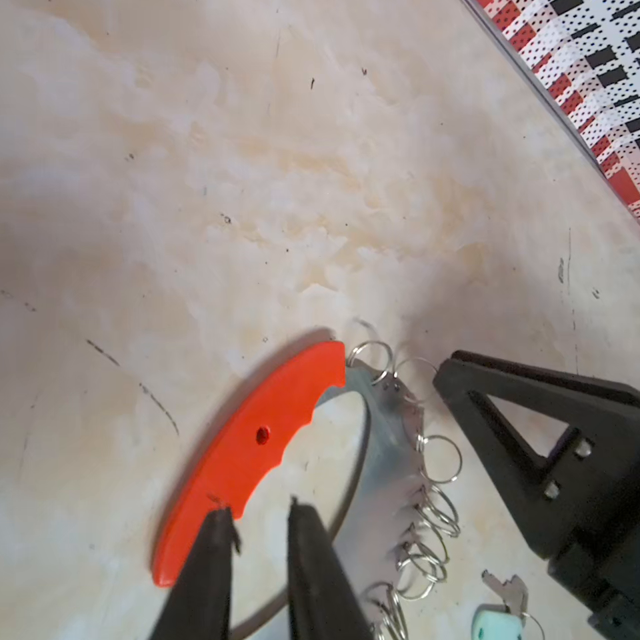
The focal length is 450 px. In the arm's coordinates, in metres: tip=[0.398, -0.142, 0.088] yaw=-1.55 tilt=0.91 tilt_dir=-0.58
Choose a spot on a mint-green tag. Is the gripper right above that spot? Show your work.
Mint-green tag: pixel (498, 633)
Where the gripper would land: (122, 482)
Error right in the picture ≈ 0.235 m
Error up in the picture ≈ -0.102 m
Picture right, in the arm's axes = (cos(yaw), sin(yaw)) = (cos(-1.55), sin(-1.55)) = (0.021, -1.000)
Picture up, in the arm's axes = (-sin(yaw), cos(yaw)) = (1.000, 0.021)
Move = error right × picture right + error up × picture up = 0.235 × (0.021, -1.000) + (-0.102) × (1.000, 0.021) = (-0.097, -0.237) m
Target = tip + move = (0.398, -0.142) + (-0.097, -0.237) = (0.301, -0.379) m
Length of the move = √((-0.097)² + (-0.237)²) = 0.256 m
Lined up (within 0.02 m)? 0.256 ≥ 0.02, so no
